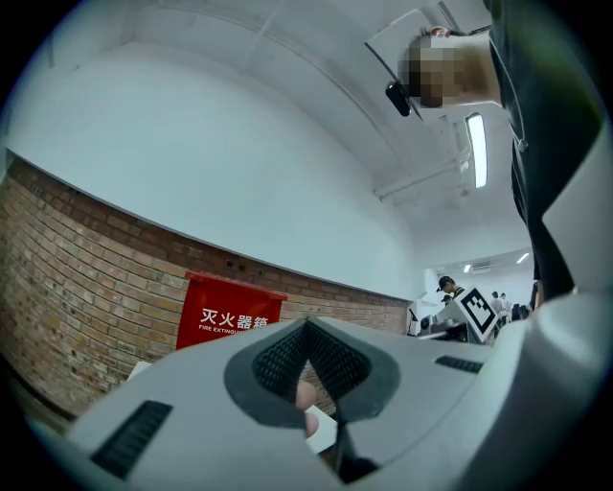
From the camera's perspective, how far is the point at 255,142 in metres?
0.849

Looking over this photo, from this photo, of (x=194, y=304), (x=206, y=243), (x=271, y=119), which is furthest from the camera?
(x=271, y=119)

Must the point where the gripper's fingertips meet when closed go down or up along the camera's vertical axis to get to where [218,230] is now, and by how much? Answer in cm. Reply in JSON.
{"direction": "up", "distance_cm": 12.7}

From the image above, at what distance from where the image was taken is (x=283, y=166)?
3.182 ft

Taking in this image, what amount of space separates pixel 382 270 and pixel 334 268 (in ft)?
2.922

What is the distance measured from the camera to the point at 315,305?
1.085 meters

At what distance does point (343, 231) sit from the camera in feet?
4.115

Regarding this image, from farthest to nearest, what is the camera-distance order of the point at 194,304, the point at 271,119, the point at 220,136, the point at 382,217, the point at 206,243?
the point at 382,217
the point at 271,119
the point at 220,136
the point at 206,243
the point at 194,304

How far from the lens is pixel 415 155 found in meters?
1.641

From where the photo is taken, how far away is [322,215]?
1.121 m

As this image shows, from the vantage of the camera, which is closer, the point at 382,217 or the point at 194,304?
the point at 194,304

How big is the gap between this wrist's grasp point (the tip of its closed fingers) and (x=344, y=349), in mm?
42

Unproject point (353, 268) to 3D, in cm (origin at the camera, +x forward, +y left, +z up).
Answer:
(125.6, -42.6, -20.2)

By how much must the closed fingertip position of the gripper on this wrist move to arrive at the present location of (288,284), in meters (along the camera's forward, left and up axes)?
(0.866, 0.131, -0.215)

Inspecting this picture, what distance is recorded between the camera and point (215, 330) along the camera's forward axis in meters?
0.371

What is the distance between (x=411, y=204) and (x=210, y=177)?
122.33 inches

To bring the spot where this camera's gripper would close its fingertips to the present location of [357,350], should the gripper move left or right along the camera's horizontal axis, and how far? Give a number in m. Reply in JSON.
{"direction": "right", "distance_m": 0.018}

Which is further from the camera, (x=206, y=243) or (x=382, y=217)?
(x=382, y=217)

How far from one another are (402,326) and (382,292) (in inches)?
59.13

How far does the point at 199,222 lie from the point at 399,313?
9.831 ft

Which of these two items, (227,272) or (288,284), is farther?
(288,284)

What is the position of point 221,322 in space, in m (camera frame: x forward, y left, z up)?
(0.387, 0.268, -0.244)

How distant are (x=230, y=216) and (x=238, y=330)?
539 millimetres

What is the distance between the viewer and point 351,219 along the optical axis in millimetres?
1380

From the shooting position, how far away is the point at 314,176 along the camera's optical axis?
115.1 centimetres

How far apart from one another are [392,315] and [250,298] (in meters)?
2.339

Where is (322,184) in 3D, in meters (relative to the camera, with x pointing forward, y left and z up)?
(1.194, -0.137, 0.530)
